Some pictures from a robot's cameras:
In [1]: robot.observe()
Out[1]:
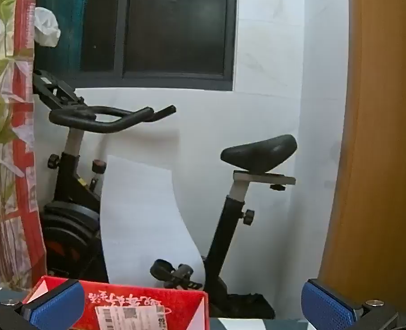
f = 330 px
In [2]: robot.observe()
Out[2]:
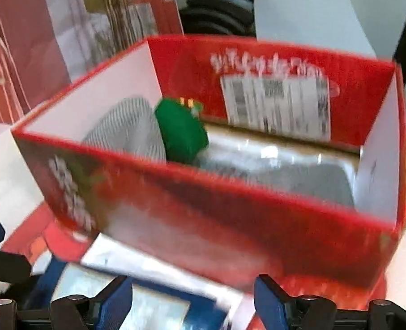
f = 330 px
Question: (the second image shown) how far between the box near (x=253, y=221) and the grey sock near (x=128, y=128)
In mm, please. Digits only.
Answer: 167

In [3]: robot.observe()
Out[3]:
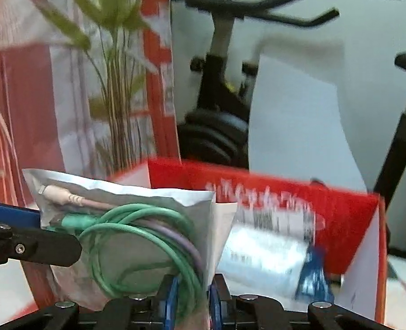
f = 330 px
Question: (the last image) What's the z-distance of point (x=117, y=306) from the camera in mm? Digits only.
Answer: 89

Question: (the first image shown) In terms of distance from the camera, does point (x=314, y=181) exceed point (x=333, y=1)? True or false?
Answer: True.

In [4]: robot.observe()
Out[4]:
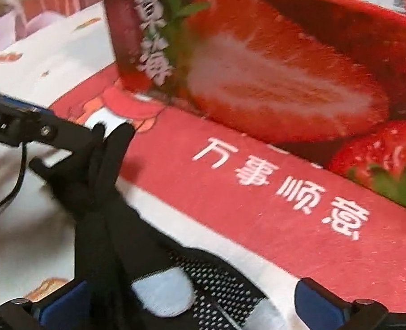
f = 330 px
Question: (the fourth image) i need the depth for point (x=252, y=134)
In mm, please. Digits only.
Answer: 265

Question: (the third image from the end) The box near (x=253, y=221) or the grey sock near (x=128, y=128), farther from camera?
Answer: grey sock

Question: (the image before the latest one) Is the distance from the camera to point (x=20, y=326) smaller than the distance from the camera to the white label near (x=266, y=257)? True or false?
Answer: True.

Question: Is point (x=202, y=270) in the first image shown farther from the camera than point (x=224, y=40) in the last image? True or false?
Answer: True.

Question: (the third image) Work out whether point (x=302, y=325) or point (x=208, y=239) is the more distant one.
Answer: point (x=208, y=239)

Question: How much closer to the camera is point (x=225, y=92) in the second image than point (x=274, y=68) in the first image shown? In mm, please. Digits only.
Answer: 864

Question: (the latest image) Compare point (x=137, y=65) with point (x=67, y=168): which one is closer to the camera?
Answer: point (x=67, y=168)

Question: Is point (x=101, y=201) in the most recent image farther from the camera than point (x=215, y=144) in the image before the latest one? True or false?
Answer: False.

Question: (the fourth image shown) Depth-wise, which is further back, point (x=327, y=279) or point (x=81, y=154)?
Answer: point (x=81, y=154)

